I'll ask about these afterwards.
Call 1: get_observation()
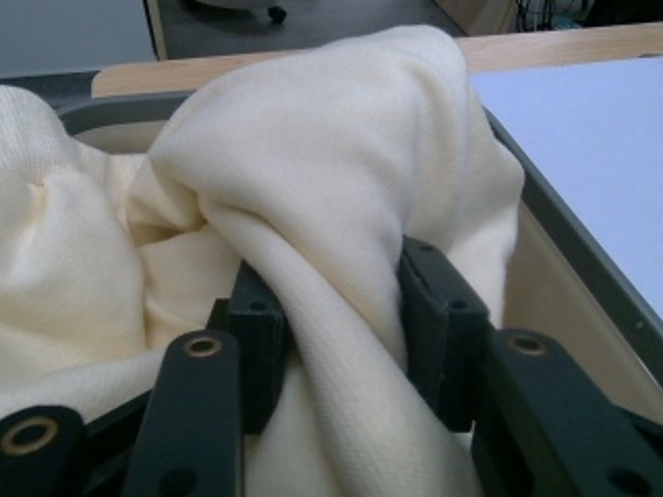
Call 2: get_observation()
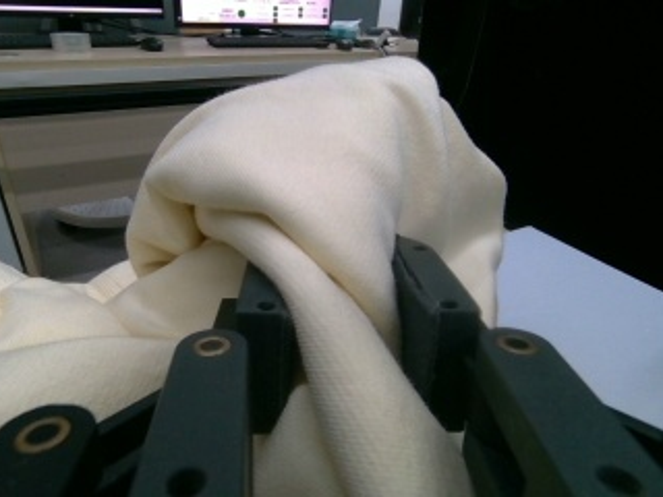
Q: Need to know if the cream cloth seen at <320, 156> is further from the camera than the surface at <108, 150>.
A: No
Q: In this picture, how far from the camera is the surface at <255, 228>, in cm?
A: 8.9 cm
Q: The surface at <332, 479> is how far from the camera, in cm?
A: 7.3 cm
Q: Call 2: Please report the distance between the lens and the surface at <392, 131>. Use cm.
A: 11.0 cm
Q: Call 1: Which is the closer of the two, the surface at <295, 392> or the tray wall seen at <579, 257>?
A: The surface at <295, 392>
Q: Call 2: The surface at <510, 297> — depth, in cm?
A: 56.0 cm
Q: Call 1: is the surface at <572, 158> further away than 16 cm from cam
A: Yes
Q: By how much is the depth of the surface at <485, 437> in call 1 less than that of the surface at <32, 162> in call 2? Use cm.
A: 111.9 cm
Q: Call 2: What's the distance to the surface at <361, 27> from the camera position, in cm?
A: 196.3 cm
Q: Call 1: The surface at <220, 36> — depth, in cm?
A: 157.1 cm
